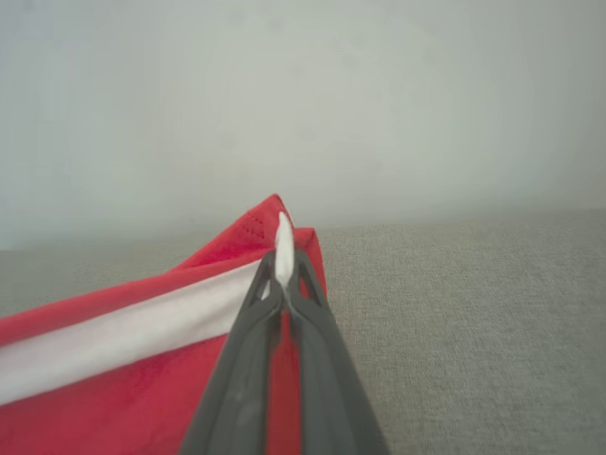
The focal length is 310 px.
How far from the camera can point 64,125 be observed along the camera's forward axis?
39.4cm

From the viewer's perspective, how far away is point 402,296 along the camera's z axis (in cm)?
24.6

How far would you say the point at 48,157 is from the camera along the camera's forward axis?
0.426 meters

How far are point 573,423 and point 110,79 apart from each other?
0.508 metres

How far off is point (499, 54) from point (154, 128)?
0.401 meters

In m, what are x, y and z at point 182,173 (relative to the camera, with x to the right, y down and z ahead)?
(-0.169, -0.075, 0.428)

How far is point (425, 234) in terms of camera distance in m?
0.310

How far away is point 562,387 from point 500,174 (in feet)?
0.931

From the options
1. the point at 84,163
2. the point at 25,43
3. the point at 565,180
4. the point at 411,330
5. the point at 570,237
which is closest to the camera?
the point at 411,330

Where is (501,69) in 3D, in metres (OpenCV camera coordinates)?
(0.208, -0.166, 0.322)

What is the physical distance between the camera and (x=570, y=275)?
9.76 inches

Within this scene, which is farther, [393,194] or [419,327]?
[393,194]

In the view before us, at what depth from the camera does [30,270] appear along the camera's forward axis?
341 millimetres

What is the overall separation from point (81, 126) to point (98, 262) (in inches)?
7.65

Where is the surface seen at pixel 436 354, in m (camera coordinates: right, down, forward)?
(0.088, 0.084, 0.204)

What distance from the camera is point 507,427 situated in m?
0.168

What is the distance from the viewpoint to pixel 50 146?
0.415 m

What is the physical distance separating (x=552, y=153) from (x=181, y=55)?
0.449 metres

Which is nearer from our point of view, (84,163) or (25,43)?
(25,43)

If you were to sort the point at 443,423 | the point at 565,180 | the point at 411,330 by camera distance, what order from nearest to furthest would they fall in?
the point at 443,423
the point at 411,330
the point at 565,180

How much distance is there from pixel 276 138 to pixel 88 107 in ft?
0.795

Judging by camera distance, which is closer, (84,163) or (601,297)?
(601,297)

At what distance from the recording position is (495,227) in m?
0.310
